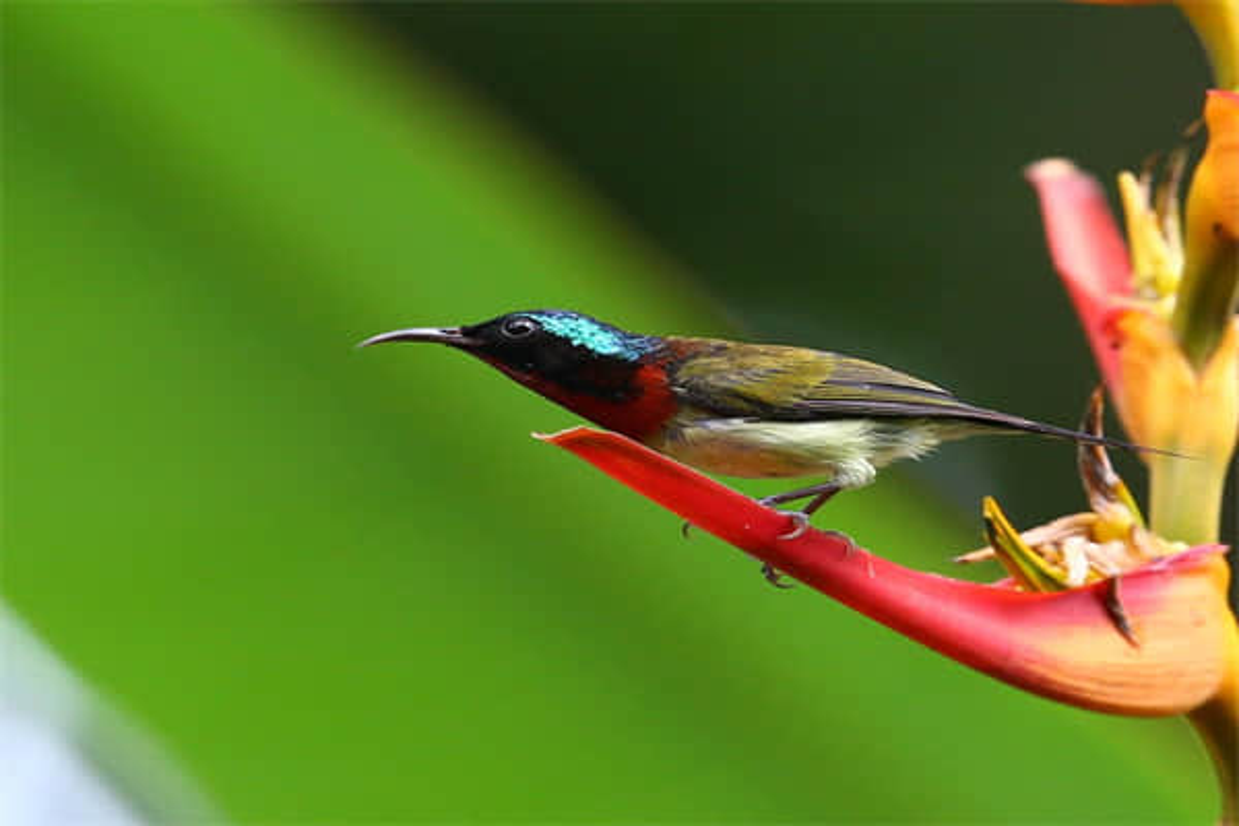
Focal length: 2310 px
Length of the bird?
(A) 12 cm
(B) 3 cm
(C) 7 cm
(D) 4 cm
A
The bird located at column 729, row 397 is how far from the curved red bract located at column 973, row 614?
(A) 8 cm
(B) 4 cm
A
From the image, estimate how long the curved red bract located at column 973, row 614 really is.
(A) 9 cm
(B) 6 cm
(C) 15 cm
A
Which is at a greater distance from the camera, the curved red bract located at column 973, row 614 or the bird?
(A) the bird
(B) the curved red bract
A
